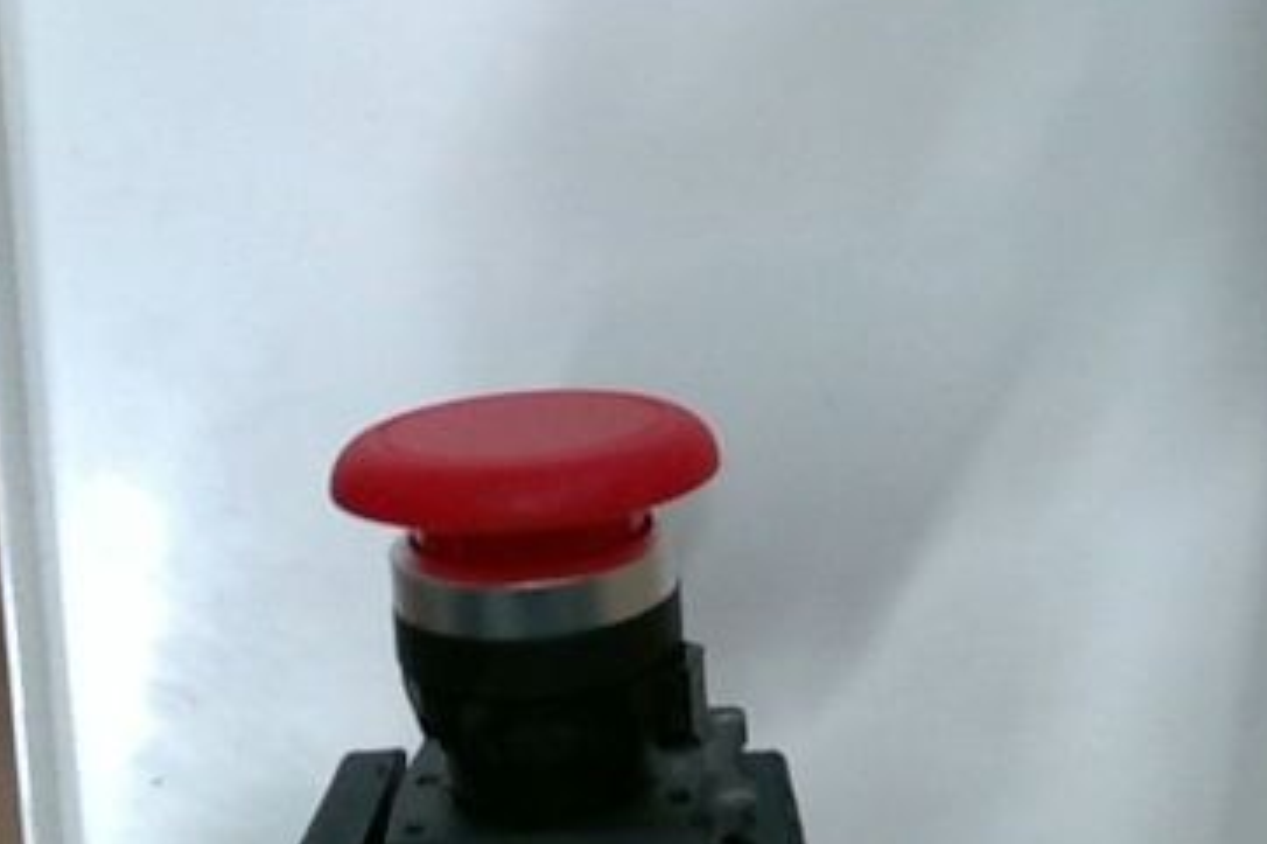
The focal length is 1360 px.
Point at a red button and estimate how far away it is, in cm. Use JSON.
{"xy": [516, 488], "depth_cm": 13.2}
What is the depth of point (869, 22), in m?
0.181
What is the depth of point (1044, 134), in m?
0.184
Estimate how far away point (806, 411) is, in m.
0.192
